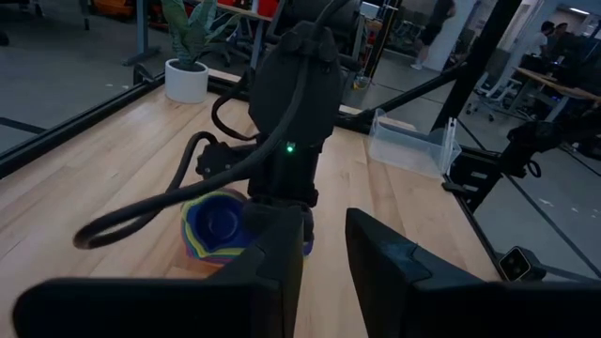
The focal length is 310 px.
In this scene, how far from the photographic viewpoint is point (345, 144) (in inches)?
29.00

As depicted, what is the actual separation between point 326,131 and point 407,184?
1.599ft

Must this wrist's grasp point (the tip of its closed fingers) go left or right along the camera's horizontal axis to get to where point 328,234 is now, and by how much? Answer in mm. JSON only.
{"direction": "right", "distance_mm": 29}

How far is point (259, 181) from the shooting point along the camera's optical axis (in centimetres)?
28.5

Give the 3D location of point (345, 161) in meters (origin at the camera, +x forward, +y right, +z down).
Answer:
(0.667, 0.094, -0.024)

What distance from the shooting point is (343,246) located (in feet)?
1.456

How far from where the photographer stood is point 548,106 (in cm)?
441.8

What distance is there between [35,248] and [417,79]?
493.5 cm

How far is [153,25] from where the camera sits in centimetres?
381.6

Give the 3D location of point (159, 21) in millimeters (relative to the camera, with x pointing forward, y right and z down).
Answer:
(3798, -1804, -1904)

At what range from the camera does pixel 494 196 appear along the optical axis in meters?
2.634

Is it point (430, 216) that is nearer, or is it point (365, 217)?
point (365, 217)

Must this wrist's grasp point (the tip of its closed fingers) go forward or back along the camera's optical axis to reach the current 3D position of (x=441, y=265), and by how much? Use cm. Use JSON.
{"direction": "back", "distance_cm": 4.3}

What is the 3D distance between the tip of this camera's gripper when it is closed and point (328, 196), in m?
0.431

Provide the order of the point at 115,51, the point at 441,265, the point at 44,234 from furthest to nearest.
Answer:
1. the point at 115,51
2. the point at 44,234
3. the point at 441,265

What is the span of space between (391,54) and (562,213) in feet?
11.692

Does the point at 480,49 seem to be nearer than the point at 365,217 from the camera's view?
No

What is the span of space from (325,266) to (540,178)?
12.566 ft

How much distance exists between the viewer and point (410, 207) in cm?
57.8

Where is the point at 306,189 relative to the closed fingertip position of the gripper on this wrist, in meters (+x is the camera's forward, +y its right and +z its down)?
(0.177, -0.006, -0.003)

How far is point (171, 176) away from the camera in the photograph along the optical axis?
476 mm

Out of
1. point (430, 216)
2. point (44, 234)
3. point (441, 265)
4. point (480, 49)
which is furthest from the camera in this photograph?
point (480, 49)

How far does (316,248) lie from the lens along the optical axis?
16.91 inches

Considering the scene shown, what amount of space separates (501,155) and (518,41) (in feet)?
15.669

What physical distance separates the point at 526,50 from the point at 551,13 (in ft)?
1.792

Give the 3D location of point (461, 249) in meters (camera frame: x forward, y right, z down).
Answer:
(0.510, 0.269, 0.130)

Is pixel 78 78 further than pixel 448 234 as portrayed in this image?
Yes
